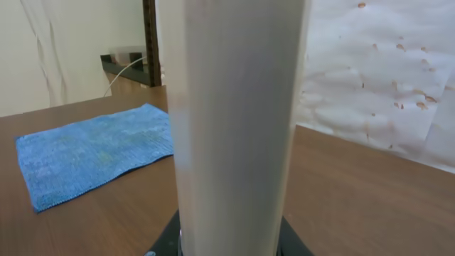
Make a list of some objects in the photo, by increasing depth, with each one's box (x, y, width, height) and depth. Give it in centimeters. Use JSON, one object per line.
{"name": "blue cloth", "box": [16, 104, 157, 108], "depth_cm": 40.1}
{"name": "dark wooden frame", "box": [143, 0, 18, 87], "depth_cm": 94.6}

